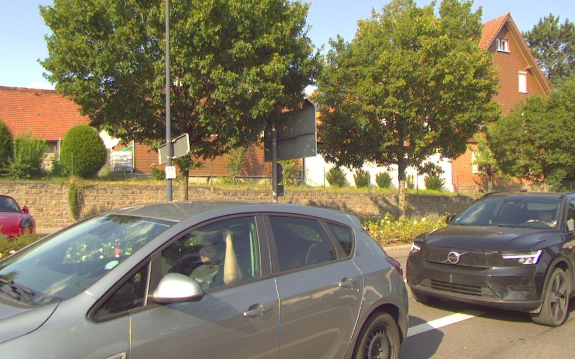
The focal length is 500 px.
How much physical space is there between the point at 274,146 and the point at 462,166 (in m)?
24.1

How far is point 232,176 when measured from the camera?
27.1 m

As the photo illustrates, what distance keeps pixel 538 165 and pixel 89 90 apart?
2113cm

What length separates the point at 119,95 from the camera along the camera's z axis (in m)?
12.1

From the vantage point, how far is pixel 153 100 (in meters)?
12.4

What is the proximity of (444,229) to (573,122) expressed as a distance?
20.4 meters

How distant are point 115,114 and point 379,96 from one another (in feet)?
28.2

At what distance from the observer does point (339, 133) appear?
1861cm

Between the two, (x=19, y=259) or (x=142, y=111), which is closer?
(x=19, y=259)

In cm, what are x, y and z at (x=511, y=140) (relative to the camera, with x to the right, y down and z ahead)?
(1091, -183, 2579)

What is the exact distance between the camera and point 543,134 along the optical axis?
24297 millimetres

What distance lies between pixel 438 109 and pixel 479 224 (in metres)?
12.5

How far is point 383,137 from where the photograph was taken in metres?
18.9

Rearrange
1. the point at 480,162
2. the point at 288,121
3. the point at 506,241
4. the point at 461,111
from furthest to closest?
the point at 480,162, the point at 461,111, the point at 288,121, the point at 506,241

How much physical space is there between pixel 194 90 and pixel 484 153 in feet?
90.9

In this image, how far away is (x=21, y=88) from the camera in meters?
40.7

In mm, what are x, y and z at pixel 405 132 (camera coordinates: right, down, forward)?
(4261, -1627, 18727)

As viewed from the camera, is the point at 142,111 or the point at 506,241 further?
the point at 142,111

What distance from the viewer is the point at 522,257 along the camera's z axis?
6.21 m

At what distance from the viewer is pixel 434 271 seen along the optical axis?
21.3 ft

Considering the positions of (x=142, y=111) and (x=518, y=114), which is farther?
(x=518, y=114)

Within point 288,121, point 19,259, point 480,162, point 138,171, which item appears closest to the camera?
point 19,259

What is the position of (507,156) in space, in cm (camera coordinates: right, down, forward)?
(1089, -108, 2615)
